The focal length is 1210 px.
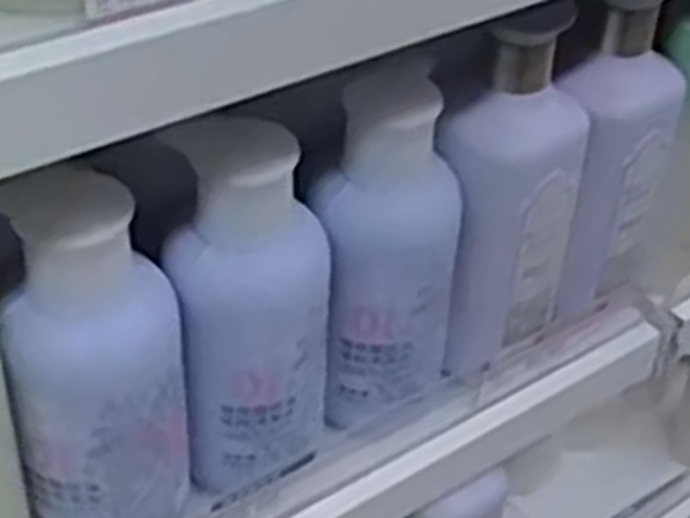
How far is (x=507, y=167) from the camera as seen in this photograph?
601 mm

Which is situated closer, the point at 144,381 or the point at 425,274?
the point at 144,381

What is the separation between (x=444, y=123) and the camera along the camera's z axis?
59.1 cm

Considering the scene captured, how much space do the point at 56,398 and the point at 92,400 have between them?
1.5 centimetres

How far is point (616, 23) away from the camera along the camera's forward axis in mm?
605

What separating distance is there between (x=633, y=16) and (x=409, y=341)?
0.202 metres

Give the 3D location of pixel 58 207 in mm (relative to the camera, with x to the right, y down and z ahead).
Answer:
(-117, -21, 502)

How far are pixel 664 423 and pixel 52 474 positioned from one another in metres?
0.655

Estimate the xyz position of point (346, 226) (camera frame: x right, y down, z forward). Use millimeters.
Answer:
(1, -16, 584)

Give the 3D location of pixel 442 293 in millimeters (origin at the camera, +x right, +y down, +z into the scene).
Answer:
(50, 18, 615)

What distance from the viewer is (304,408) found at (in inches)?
23.72

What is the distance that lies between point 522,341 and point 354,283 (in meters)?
0.132

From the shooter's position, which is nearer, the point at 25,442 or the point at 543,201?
the point at 25,442

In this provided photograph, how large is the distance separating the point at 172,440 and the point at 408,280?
13.7cm

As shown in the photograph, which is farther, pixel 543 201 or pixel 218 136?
pixel 543 201

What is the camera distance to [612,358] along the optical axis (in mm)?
740

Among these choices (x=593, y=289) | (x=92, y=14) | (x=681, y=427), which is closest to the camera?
(x=92, y=14)

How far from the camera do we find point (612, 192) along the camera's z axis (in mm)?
673

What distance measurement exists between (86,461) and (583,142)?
28.7cm

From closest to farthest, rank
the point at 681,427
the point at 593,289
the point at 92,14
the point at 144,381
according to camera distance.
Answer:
the point at 92,14 < the point at 144,381 < the point at 593,289 < the point at 681,427

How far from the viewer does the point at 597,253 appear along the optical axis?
2.288ft

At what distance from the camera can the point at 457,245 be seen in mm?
613

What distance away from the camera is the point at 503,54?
58.4 cm
